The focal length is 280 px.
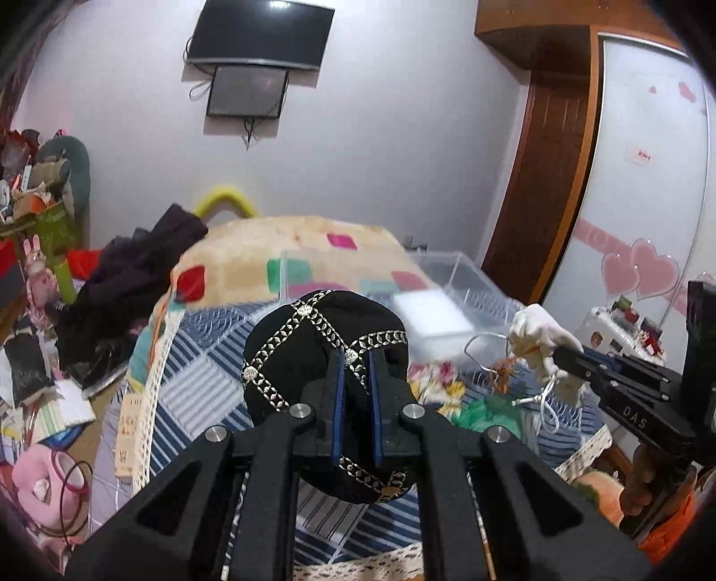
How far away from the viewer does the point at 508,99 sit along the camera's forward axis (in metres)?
1.623

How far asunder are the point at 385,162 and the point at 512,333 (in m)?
1.638

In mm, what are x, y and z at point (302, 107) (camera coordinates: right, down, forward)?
(-309, -991, 1249)

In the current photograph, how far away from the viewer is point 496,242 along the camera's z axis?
7.115 ft

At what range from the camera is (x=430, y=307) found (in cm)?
33.3

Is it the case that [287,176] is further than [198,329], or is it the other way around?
[287,176]

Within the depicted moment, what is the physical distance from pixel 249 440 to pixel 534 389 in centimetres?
34.3

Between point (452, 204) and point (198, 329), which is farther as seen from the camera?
point (452, 204)

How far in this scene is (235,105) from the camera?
1052 mm

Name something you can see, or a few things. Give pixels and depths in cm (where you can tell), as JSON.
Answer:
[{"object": "bed", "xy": [215, 358], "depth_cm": 25.8}, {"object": "cap", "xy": [322, 358]}]

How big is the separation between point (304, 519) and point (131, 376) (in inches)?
17.45

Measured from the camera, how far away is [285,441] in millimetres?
63

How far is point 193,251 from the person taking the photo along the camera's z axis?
0.603m

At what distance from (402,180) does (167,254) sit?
151.3 centimetres

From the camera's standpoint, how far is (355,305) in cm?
13.5

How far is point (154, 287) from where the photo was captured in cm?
55.5

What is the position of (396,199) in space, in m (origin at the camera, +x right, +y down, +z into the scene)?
(0.257, -0.602, 1.786)

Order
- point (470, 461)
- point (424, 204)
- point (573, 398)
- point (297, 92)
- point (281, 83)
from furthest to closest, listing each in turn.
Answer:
point (424, 204)
point (297, 92)
point (281, 83)
point (573, 398)
point (470, 461)
